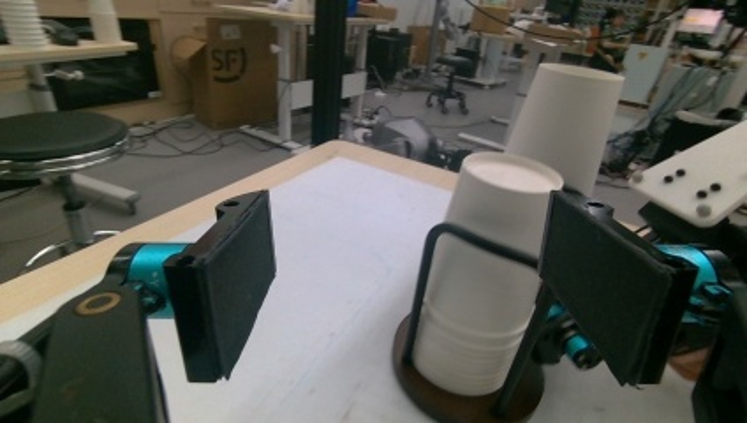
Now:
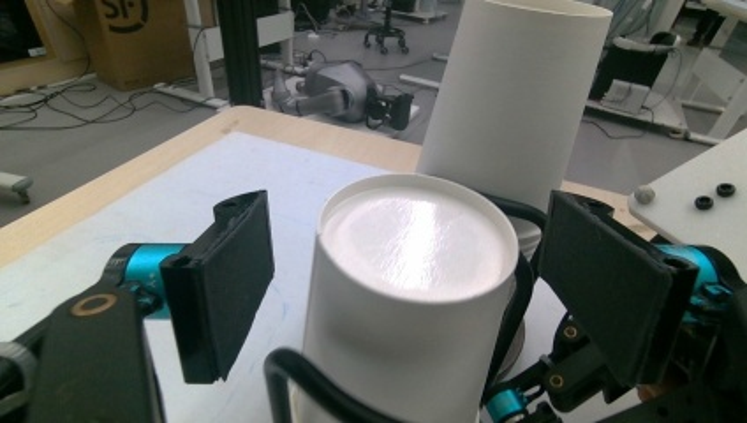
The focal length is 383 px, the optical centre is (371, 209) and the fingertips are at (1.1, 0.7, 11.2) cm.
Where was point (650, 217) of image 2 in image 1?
[641, 189]
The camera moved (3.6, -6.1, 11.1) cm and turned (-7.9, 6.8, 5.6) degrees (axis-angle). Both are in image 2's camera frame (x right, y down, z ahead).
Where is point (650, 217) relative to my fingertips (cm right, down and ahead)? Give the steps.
Match in image 1: (641, 189)
Lens distortion: small
Without the rotation = (641, 189) rotated by (7.9, -6.8, -5.6) degrees = (577, 116)
Shift in y = 116 - 217 = -101 px
Pixels from centre = 116 - 209 = -93 px
Depth = (focal length × move down - pixels from centre × move ahead) / shift = (383 × (-6.1) - (-93) × 11.1) / (-101) = (-2336.3 - (-1032.3)) / (-101) = -1304 / (-101) = 12.9 cm
Right of the camera = (x - centre x) × depth / focal length = (650 - 371) × 12.9 / 383 = 9.4 cm
Down from the camera = (y - centre y) × depth / focal length = (217 - 209) × 12.9 / 383 = 0.3 cm
Offset = (right, down, depth) - fingertips = (9.4, 0.3, 12.9) - (1.1, 0.7, 11.2) = (8.3, -0.4, 1.7) cm
Between the fingers? no
